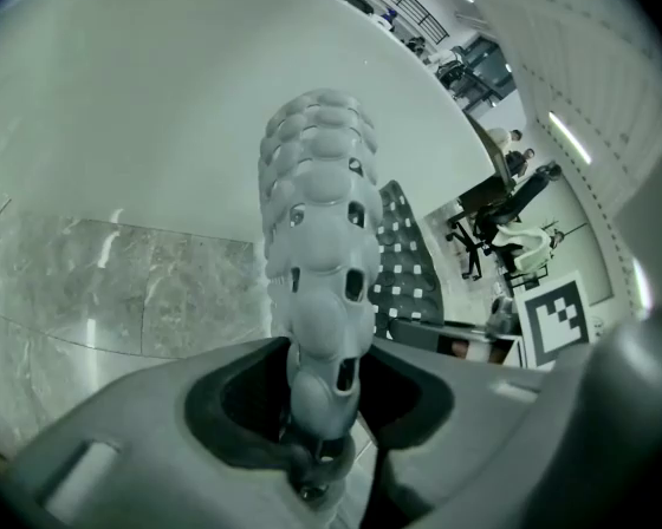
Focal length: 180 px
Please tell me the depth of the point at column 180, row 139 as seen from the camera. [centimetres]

Approximately 19.5 cm.

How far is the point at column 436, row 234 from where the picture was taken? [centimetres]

142.9 cm from the camera.

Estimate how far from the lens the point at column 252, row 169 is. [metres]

Close to 0.293 m.

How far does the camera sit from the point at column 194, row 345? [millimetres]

Looks like 369 mm.

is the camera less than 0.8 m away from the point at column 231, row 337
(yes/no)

Yes.

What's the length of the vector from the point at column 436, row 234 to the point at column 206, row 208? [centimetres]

Roughly 162.6 cm.

